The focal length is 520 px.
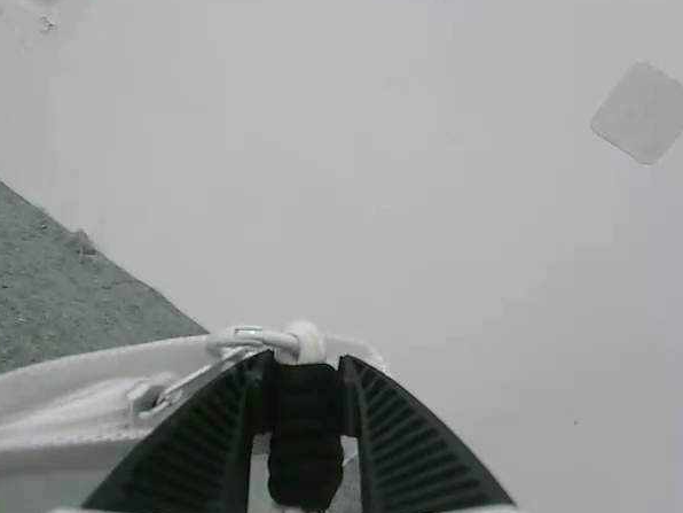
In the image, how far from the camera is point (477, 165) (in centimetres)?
43.6

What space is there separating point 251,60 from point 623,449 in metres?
0.466

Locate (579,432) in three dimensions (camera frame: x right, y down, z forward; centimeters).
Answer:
(20.4, 15.0, 44.1)

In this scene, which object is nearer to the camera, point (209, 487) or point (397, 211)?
point (209, 487)

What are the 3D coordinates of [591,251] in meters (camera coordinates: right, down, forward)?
(0.205, -0.004, 0.424)

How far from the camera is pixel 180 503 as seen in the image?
0.083 metres

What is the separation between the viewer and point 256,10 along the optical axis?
45.9 centimetres

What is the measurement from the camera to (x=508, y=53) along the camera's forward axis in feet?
1.363

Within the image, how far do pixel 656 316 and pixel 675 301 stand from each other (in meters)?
0.018

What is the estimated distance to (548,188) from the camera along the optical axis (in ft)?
1.394

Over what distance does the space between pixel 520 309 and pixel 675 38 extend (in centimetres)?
23.8

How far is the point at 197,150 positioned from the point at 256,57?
10.3 centimetres

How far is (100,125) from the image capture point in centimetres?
52.8

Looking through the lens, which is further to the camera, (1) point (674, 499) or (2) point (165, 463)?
(1) point (674, 499)

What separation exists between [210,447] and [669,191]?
423 millimetres

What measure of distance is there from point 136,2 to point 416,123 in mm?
291

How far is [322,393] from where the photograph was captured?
12.4 cm

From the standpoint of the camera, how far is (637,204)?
0.408 meters

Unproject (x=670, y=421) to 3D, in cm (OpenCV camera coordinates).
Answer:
(27.0, 13.5, 42.2)

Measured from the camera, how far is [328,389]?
124 millimetres

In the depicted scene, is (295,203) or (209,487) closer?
(209,487)
